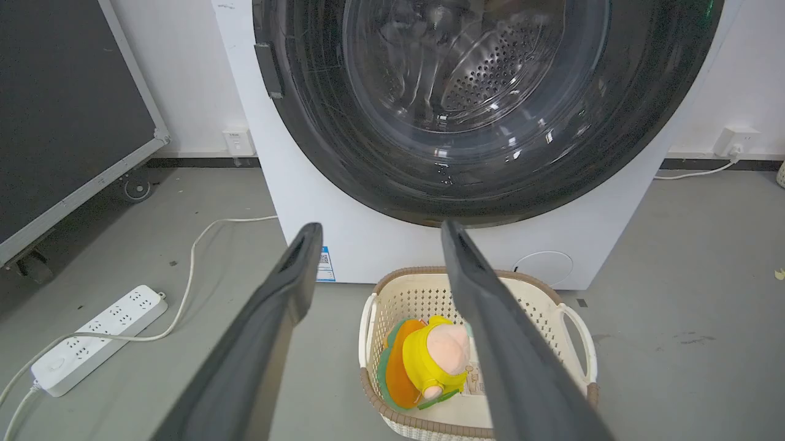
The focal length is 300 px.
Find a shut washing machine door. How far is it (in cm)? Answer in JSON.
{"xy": [614, 154], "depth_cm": 36.5}
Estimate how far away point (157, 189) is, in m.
1.068
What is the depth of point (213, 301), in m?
0.669
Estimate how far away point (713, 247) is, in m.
0.700
